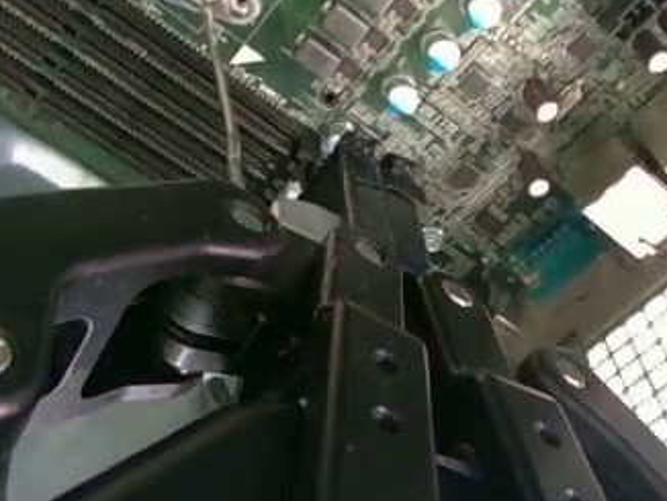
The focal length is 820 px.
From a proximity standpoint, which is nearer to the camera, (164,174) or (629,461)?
(629,461)

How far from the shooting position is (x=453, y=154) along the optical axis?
219 millimetres

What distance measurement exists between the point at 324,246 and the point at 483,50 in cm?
10.3

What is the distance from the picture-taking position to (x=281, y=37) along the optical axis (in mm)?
200

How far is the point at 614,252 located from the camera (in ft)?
0.713

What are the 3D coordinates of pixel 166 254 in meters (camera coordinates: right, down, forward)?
(-0.020, 0.000, 0.096)

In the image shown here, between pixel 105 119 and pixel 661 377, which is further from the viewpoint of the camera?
pixel 105 119

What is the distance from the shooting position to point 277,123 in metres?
0.211

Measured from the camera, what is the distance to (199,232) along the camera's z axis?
0.101 meters

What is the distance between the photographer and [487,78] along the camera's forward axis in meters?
0.206

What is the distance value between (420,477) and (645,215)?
0.457 feet

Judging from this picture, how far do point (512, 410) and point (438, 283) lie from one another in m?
0.034

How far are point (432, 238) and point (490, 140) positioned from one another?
0.033 metres

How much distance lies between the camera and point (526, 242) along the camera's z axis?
0.764ft

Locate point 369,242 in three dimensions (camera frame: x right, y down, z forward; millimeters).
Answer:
(5, -1, 124)

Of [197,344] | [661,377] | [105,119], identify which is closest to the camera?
[197,344]

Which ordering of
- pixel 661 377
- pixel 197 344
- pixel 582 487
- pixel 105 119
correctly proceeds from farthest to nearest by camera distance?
pixel 105 119
pixel 661 377
pixel 197 344
pixel 582 487

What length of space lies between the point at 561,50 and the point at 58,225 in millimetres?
151

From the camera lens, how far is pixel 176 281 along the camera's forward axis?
0.105m

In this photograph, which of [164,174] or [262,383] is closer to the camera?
[262,383]

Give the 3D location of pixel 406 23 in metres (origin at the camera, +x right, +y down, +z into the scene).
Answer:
(0.018, -0.055, 0.198)

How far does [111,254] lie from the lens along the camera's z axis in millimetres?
89

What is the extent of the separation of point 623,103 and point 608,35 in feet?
0.063
